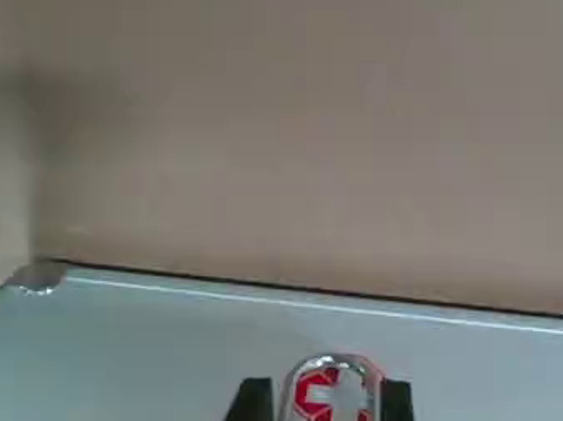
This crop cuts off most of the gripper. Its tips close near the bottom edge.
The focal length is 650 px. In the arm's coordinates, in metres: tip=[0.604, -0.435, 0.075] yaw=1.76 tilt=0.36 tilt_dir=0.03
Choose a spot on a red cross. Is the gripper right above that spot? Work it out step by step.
Red cross: pixel (323, 393)
Spot straight below the gripper: (328, 414)
Offset right in the image ≈ -0.004 m
Offset up in the image ≈ -0.009 m (measured in the arm's xy plane; from this camera angle, the point appears above the landing spot)
Image right, in the arm's axes = (cos(yaw), sin(yaw)) = (cos(1.76), sin(1.76)) = (-0.188, 0.982)
Image up, in the arm's axes = (-sin(yaw), cos(yaw)) = (-0.982, -0.188)
Move = offset right * image right + offset up * image up = -0.004 * (-0.188, 0.982) + (-0.009) * (-0.982, -0.188) = (0.010, -0.002) m
Goal = tip + move = (0.604, -0.435) + (0.010, -0.002) = (0.614, -0.437) m
Length of the move = sqrt(0.010^2 + (-0.002)^2) = 0.010 m
Lined up (within 0.02 m)? 0.010 < 0.02, so yes
